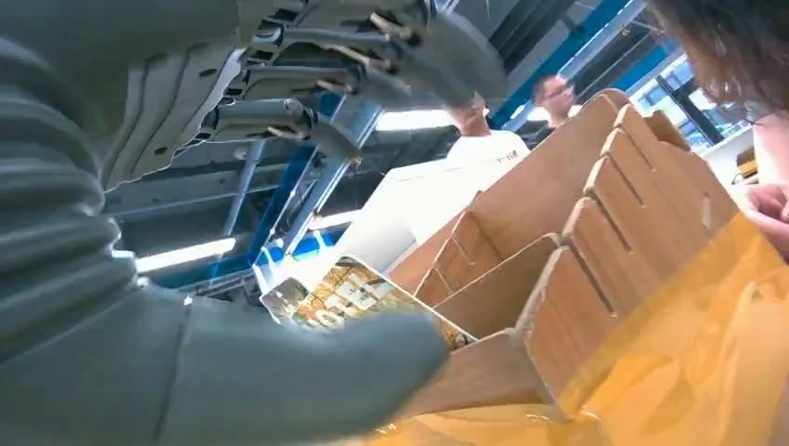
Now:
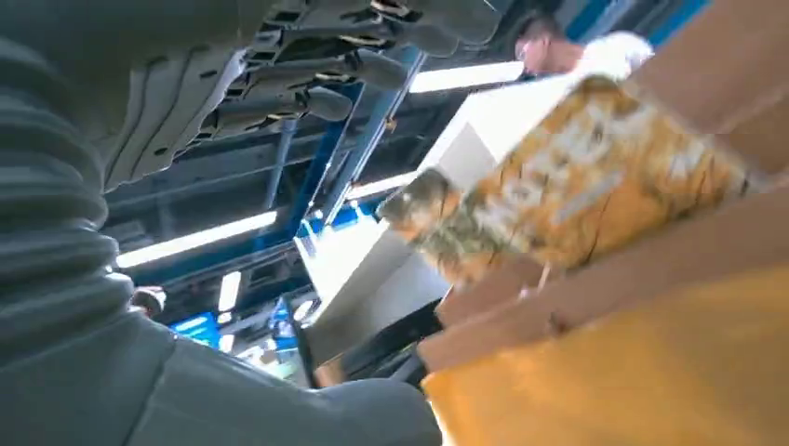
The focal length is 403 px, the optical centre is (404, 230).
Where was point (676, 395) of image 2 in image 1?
out of view
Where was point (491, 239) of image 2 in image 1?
hidden
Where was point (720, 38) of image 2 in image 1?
[551, 166]
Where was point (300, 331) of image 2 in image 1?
hidden
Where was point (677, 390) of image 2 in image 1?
out of view
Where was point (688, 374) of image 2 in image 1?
out of view
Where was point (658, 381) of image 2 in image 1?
out of view
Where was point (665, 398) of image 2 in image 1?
out of view
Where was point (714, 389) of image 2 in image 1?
out of view
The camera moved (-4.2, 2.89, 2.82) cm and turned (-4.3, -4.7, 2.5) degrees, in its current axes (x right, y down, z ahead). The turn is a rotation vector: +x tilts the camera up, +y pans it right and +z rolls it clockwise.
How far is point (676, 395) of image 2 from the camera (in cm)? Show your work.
In image 1: out of view, so can't triangulate
Depth by eye ≈ 9.9 cm
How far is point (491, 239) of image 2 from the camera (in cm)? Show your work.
In image 1: hidden, so can't triangulate
Depth by eye ≈ 16.5 cm
